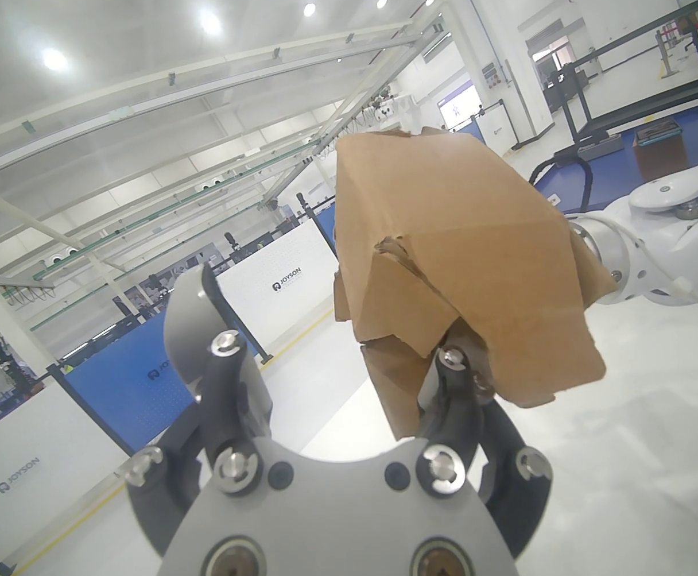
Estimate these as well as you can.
The depth of the spot at (417, 45) is 17.9 ft.
The spot at (276, 249) sits 11.0 ft from the camera.
Along the camera's viewing axis, the spot at (235, 213) is 19.5 ft out.
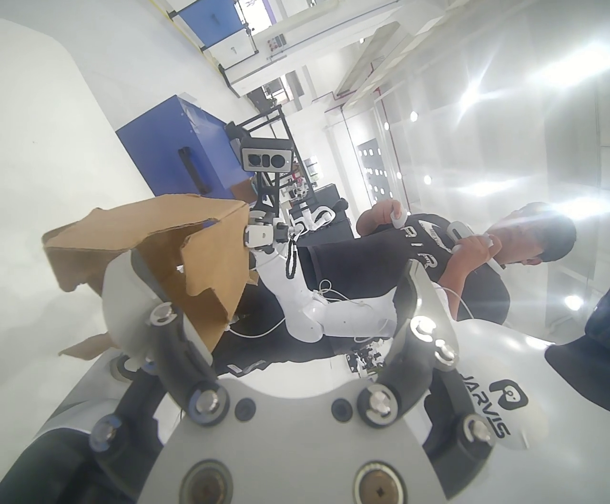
The depth of the spot at (243, 47) is 15.4 ft.
The spot at (510, 473) sits 0.6 ft from the camera.
Along the camera's viewing axis, the spot at (321, 128) is 22.9 ft out.
